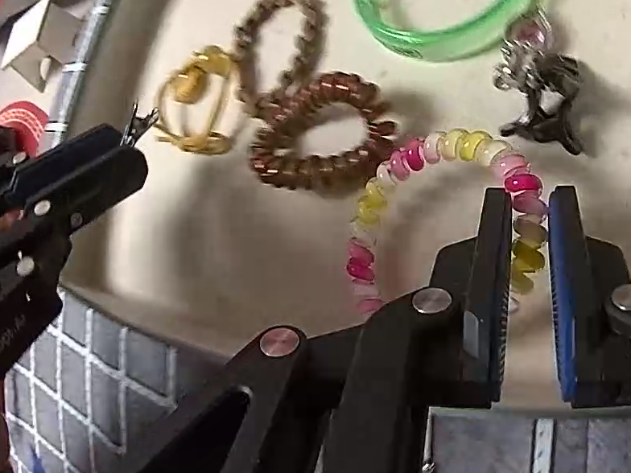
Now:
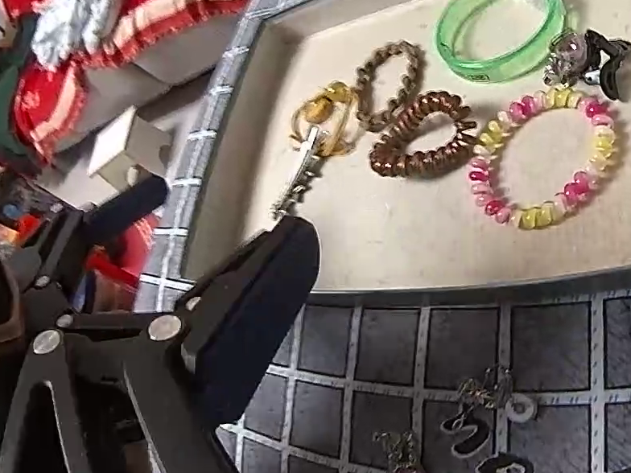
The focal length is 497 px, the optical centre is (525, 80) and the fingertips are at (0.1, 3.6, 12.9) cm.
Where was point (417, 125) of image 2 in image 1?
[316, 113]
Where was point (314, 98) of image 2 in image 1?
[184, 67]
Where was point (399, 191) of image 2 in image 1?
[287, 204]
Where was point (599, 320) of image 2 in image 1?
[547, 425]
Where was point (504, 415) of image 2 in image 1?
out of view
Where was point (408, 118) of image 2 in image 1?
[303, 103]
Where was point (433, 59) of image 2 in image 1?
[343, 14]
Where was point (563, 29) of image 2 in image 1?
[531, 2]
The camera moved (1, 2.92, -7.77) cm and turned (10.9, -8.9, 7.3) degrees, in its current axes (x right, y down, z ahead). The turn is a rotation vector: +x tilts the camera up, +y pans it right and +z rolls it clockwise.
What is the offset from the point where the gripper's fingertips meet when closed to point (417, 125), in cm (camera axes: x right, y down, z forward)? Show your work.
In image 1: (316, 113)
Lens distortion: noticeable, but triangulation still works here
With the camera's turn undone = (316, 113) rotated by (-10.9, 8.9, -7.3) degrees = (408, 228)
Disparity in y = 228 - 125 = 103 px
Pixels from centre = 228 - 80 = 148 px
Depth = (focal length · move down - pixels from centre · move ahead) / disparity = (497 · 2.92 - 148 · (-7.77)) / 103 = (1451.24 - (-1149.96)) / 103 = 2601.2 / 103 = 25.3 cm
Right of the camera = (x - centre x) · depth / focal length = (417 - 525) · 25.3 / 497 = -5.5 cm
Down from the camera = (y - centre y) · depth / focal length = (125 - 80) · 25.3 / 497 = 2.3 cm
From the fingertips = (right, down, depth) - fingertips = (-5.5, 2.3, 25.3) - (0.1, 3.6, 12.9) = (-5.6, -1.3, 12.4) cm
If I closed now, would that point be between the fingertips? no
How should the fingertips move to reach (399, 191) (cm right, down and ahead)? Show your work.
In image 1: (287, 204)
Lens distortion: noticeable, but triangulation still works here
With the camera's turn undone = (287, 204) rotated by (-10.9, 8.9, -7.3) degrees = (386, 326)
Disparity in y = 326 - 191 = 135 px
Pixels from centre = 326 - 80 = 246 px
Depth = (focal length · move down - pixels from centre · move ahead) / disparity = (497 · 2.92 - 246 · (-7.77)) / 135 = (1451.24 - (-1911.42)) / 135 = 3362.66 / 135 = 24.9 cm
Right of the camera ≈ -6.5 cm
Down from the camera ≈ 5.8 cm
From the fingertips = (right, down, depth) - fingertips = (-6.5, 5.8, 24.9) - (0.1, 3.6, 12.9) = (-6.6, 2.2, 12.0) cm
If I closed now, would that point be between the fingertips? no
